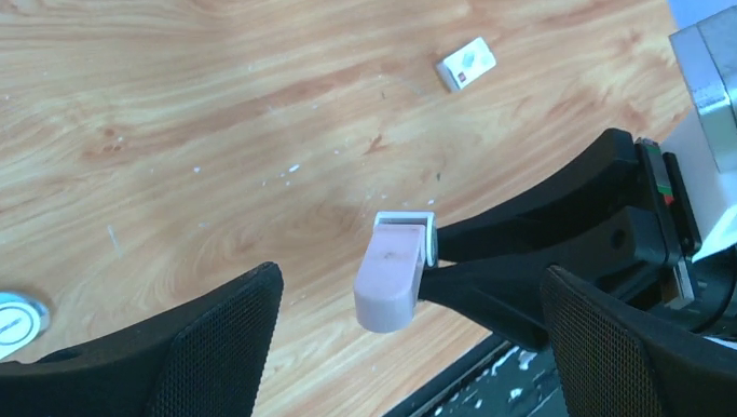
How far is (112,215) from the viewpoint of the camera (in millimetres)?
322

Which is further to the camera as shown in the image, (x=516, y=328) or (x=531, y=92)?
(x=531, y=92)

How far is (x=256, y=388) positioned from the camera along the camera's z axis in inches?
5.10

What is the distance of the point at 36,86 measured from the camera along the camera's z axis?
0.314 meters

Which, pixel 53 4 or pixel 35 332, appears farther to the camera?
pixel 53 4

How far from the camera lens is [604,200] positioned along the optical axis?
19.6 cm

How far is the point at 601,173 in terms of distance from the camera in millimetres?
187

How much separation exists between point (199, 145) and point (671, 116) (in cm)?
57.5

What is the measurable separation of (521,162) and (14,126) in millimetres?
408

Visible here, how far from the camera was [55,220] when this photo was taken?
1.016ft

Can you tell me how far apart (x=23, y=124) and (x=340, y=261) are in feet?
0.741

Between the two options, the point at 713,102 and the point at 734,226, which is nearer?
the point at 713,102

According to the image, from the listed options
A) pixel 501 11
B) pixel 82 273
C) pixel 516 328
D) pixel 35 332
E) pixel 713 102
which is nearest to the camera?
pixel 713 102

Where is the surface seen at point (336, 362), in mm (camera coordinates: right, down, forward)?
(-25, 121, 368)

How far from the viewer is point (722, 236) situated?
0.156 metres

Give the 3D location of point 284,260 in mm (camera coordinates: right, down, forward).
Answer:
(-63, 40, 362)

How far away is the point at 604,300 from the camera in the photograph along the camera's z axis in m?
0.104

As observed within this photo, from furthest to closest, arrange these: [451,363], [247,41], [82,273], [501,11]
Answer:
[501,11] > [451,363] > [247,41] > [82,273]

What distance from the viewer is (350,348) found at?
14.73 inches

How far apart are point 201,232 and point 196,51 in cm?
13.4

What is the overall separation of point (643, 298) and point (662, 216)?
35 millimetres

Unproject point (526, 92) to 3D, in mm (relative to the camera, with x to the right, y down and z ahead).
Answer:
(167, -123, 481)

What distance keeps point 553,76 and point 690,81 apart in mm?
390
